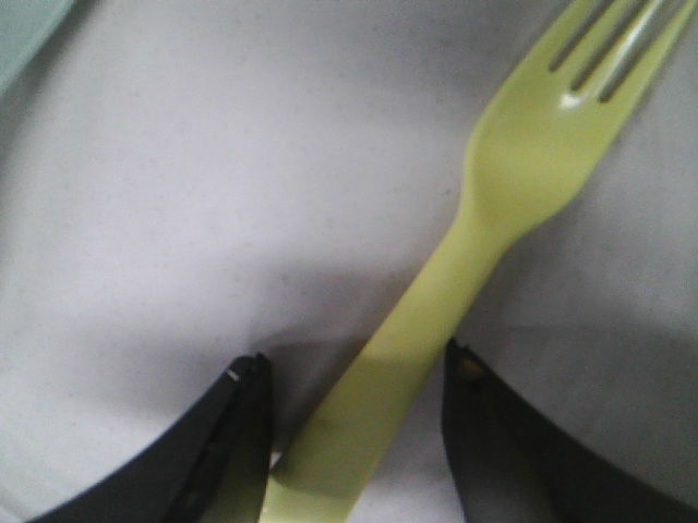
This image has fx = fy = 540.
Q: Find the distance between pixel 688,342 and the camera. Measure in mm. Leave out the unit.
A: 120
Q: Quick one: depth of pixel 423,38? Measure in mm. Leave out the unit.
A: 111
Q: dist pixel 201,296 to pixel 423,38? Measure in mm. Leave out the unit.
A: 74
Q: What's the range from the camera to pixel 101,448? Measure in mm. Leave out the unit.
A: 129
Q: i need the depth for pixel 412,96
Measure in mm. Leave out the unit.
A: 113
Q: What depth does the camera see pixel 27,38 at? Measure in mm. Leave out the unit.
A: 113
Q: Depth to pixel 690,183, please. Measure in mm. Leave out the unit.
A: 114
